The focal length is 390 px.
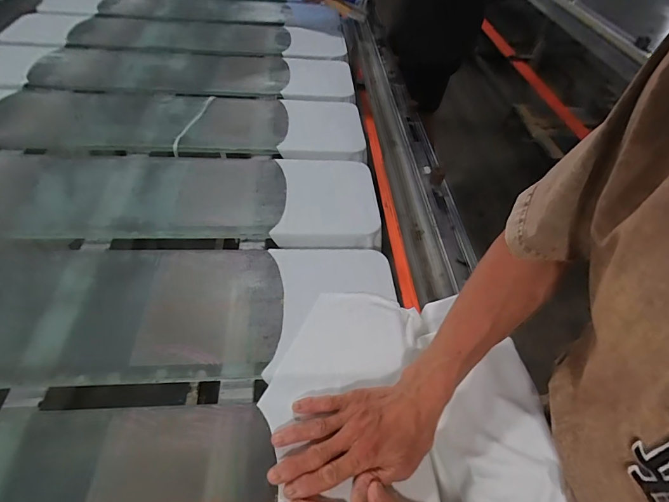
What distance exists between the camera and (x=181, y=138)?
761 millimetres

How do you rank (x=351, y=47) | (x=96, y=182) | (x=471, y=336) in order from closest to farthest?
(x=471, y=336) < (x=96, y=182) < (x=351, y=47)

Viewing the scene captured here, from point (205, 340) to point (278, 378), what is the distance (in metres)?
0.103

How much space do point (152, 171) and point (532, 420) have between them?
676mm

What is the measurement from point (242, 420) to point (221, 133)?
566mm

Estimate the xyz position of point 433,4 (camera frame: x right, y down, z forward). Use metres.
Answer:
(0.234, -0.582, 0.928)

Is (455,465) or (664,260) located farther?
(455,465)

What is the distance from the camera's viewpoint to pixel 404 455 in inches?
14.92

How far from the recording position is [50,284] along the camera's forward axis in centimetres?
51.3

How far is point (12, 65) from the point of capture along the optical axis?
3.308ft

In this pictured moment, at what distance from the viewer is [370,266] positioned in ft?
1.899

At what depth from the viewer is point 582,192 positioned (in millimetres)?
309

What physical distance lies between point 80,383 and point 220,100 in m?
0.655

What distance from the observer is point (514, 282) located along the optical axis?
0.389m

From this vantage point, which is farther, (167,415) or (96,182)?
(96,182)

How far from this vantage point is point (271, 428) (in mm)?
419

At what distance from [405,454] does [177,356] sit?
10.96 inches

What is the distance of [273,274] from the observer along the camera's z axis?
1.837 ft

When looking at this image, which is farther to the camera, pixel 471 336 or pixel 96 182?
pixel 96 182

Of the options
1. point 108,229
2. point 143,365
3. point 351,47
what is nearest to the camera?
point 143,365

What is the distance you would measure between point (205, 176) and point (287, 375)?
0.405 metres

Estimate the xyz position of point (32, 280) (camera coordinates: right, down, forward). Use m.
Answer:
(-0.397, 0.039, 0.517)

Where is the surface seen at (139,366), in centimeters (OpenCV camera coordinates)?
(-22.5, 13.4, 45.4)
